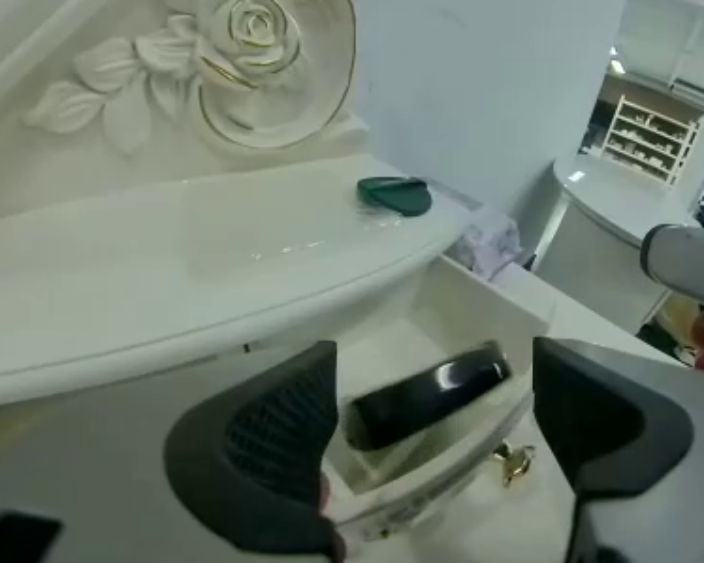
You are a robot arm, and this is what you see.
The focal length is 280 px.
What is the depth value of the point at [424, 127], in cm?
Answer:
Approx. 33.5 cm.
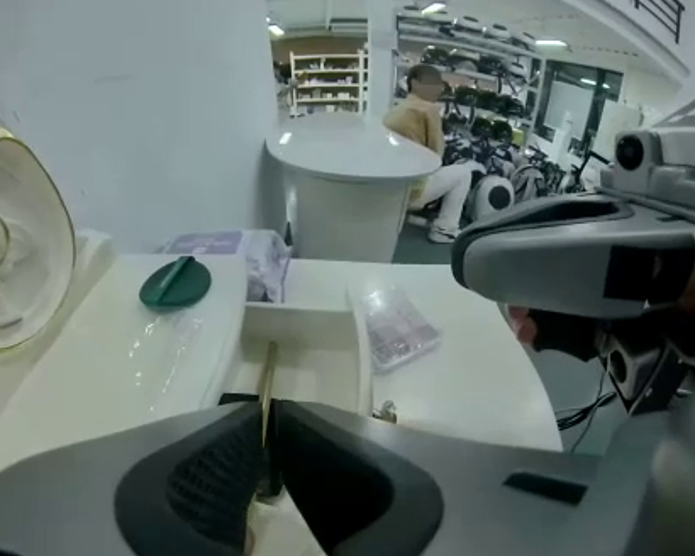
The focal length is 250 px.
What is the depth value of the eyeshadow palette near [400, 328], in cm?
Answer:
Approx. 27.5 cm.
